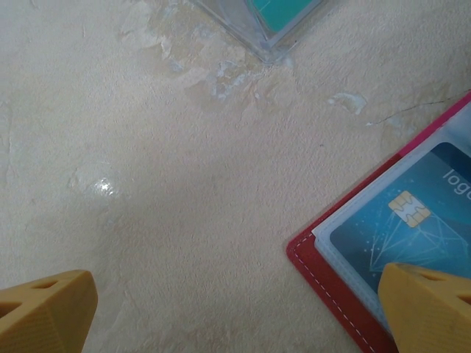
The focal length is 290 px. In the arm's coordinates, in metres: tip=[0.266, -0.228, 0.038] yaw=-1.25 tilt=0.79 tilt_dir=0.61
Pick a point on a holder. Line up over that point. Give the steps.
Holder: pixel (318, 274)
Going straight down, the gripper lands at: (251, 276)
Gap right in the image ≈ 0.026 m
Gap up in the image ≈ 0.002 m
Image right, in the arm's axes = (cos(yaw), sin(yaw)) = (cos(-1.25), sin(-1.25)) = (0.315, -0.949)
Image up, in the arm's axes = (-sin(yaw), cos(yaw)) = (0.949, 0.315)
Move = gap right × image right + gap up × image up = 0.026 × (0.315, -0.949) + 0.002 × (0.949, 0.315) = (0.010, -0.024) m
New position = tip + move = (0.266, -0.228) + (0.010, -0.024) = (0.276, -0.252) m
Length of the move = √(0.010² + (-0.024)²) = 0.026 m
Lined up before the move (within 0.02 m)? 0.026 ≥ 0.02, so no
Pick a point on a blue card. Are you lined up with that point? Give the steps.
Blue card: pixel (412, 213)
Going straight down, the gripper lands at: (251, 276)
Gap right in the image ≈ 0.059 m
Gap up in the image ≈ 0.023 m
Image right, in the arm's axes = (cos(yaw), sin(yaw)) = (cos(-1.25), sin(-1.25)) = (0.315, -0.949)
Image up, in the arm's axes = (-sin(yaw), cos(yaw)) = (0.949, 0.315)
Move = gap right × image right + gap up × image up = 0.059 × (0.315, -0.949) + 0.023 × (0.949, 0.315) = (0.040, -0.049) m
New position = tip + move = (0.266, -0.228) + (0.040, -0.049) = (0.306, -0.277) m
Length of the move = √(0.040² + (-0.049)²) = 0.063 m
Lined up (within 0.02 m)? 0.063 ≥ 0.02, so no
